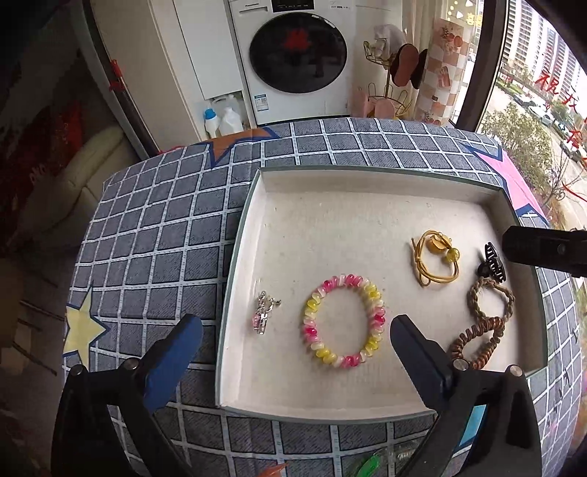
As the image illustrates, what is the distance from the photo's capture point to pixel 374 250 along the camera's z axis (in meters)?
0.19

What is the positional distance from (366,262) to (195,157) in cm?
27.4

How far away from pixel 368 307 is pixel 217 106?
4.399 ft

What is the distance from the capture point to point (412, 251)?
0.19 metres

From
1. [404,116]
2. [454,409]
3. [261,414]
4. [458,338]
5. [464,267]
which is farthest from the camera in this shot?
[404,116]

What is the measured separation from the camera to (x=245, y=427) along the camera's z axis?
0.442 feet

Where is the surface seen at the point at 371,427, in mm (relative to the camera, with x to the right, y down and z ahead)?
(57, 134, 127)

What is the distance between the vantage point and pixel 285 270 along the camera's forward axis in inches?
7.61

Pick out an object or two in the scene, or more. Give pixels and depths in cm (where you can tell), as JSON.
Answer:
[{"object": "tray", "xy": [366, 176], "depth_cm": 20.9}, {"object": "beaded bracelet", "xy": [343, 321]}]

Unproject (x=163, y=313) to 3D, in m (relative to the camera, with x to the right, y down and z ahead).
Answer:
(-0.127, 0.060, 0.185)

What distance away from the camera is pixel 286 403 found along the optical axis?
142mm

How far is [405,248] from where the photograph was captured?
0.626ft

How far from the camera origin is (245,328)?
172 millimetres

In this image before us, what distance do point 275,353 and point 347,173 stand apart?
0.17 meters

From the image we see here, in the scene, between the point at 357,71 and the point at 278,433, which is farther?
the point at 357,71

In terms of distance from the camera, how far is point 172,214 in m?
0.24

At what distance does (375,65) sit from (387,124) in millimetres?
1034

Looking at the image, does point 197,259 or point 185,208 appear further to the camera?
point 185,208
